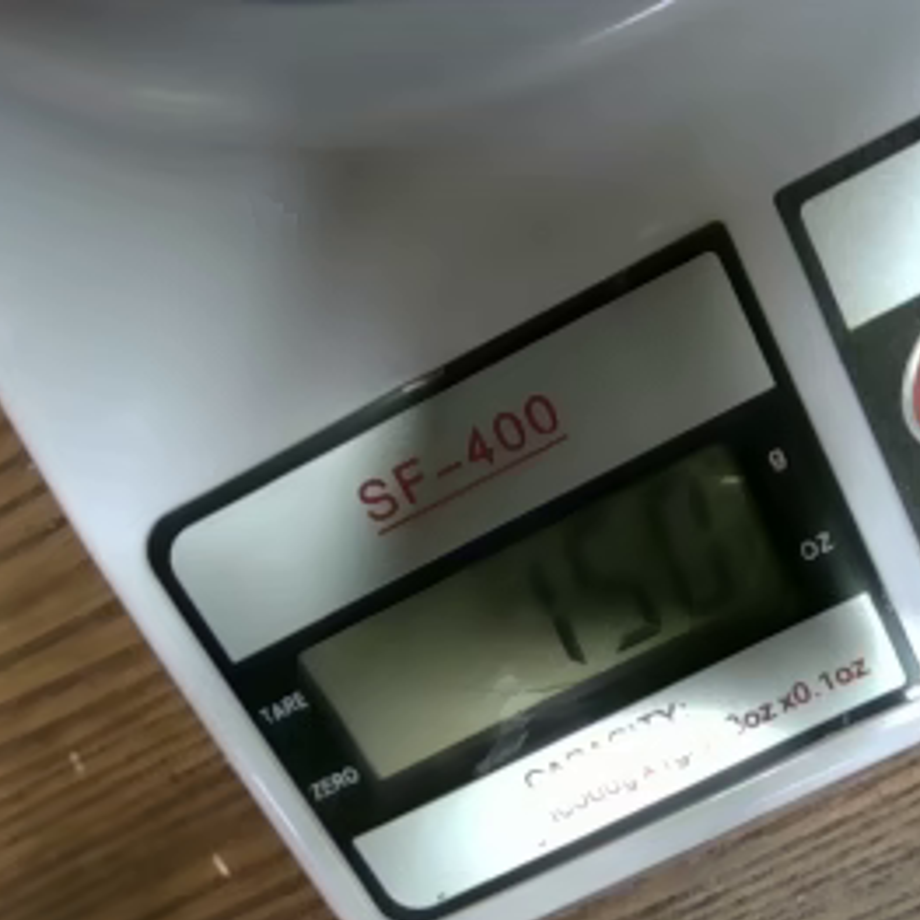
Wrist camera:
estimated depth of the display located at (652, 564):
5 inches
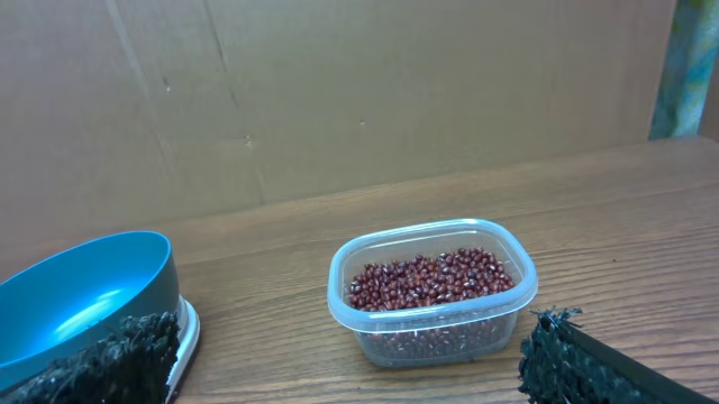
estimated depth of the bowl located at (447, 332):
10 inches
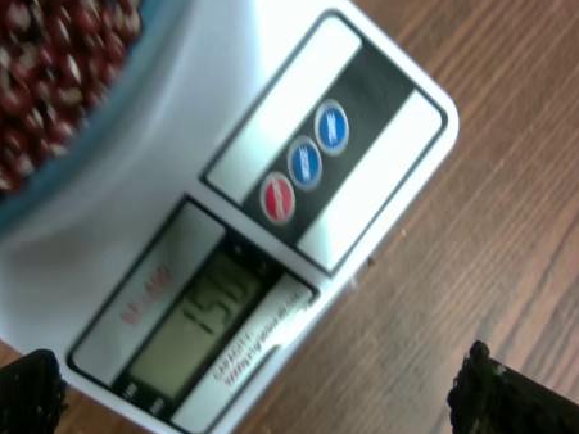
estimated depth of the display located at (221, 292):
5 inches
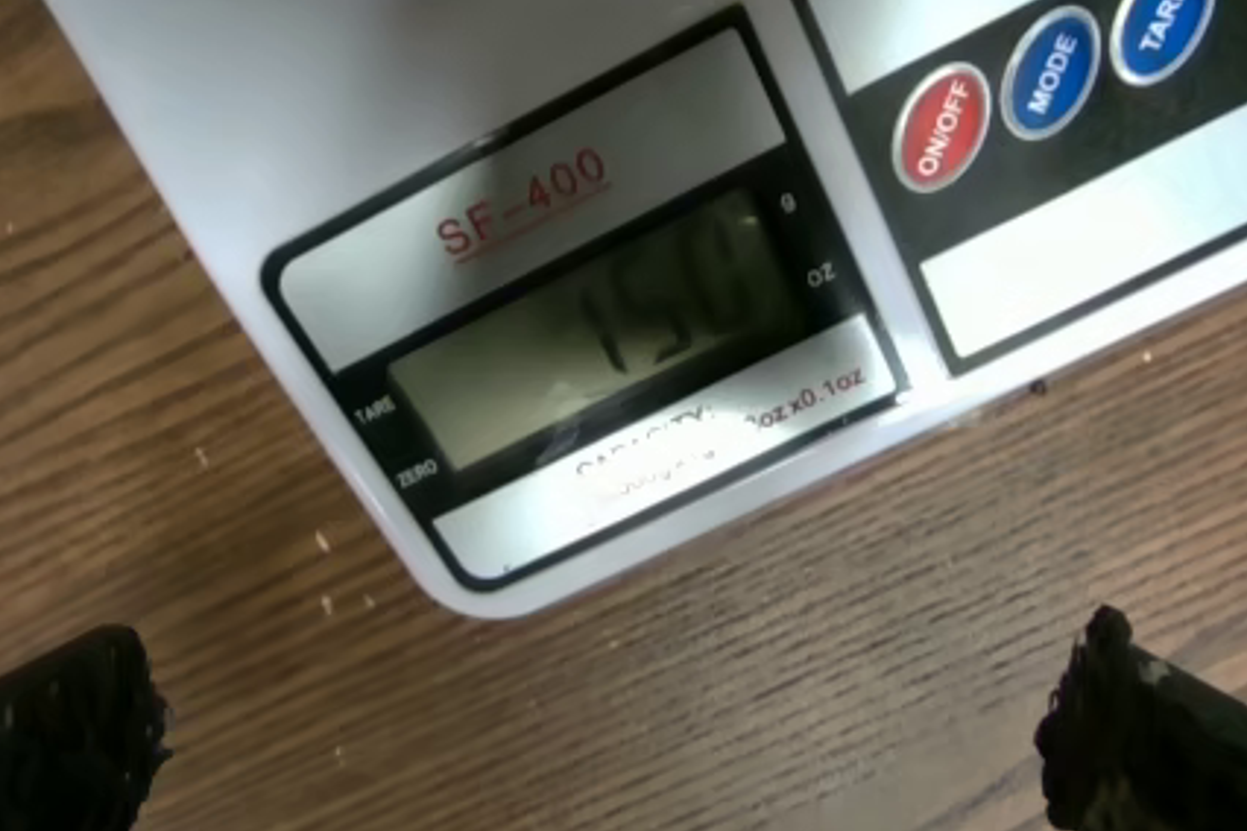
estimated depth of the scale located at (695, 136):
5 inches
